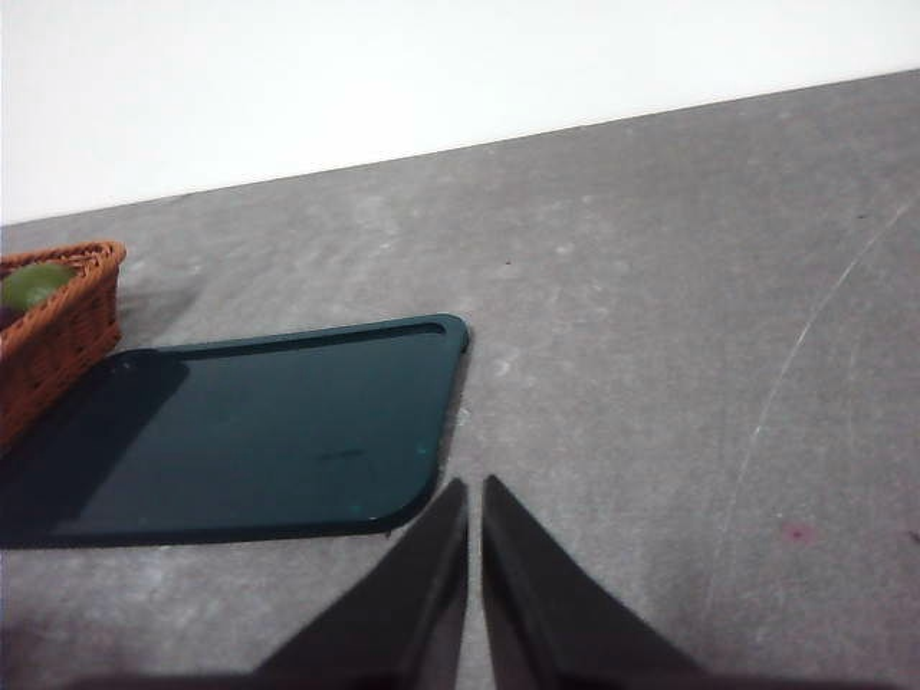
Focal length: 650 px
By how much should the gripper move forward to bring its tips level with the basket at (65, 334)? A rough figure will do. 12 in
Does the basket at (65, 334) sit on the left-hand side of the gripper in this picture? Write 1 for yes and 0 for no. 1
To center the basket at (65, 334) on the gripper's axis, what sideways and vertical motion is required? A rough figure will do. 11 in to the left, 3 in down
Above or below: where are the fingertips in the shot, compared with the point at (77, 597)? above
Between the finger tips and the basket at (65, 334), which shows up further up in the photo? the basket at (65, 334)
